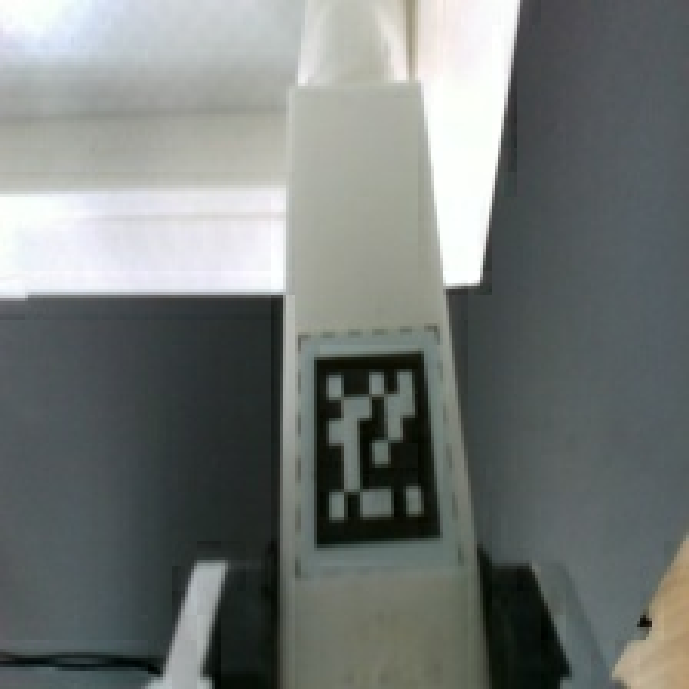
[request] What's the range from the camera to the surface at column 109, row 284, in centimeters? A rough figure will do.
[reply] 18 cm or so.
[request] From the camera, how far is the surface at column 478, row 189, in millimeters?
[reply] The camera is 160 mm from the surface at column 478, row 189.
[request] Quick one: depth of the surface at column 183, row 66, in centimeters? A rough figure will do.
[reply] About 17 cm.
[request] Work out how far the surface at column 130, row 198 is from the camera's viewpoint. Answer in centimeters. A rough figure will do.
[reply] I'd say 17 cm.
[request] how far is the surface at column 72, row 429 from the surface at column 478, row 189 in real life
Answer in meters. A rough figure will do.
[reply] approx 0.23 m
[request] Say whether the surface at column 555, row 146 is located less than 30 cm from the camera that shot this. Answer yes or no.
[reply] Yes.
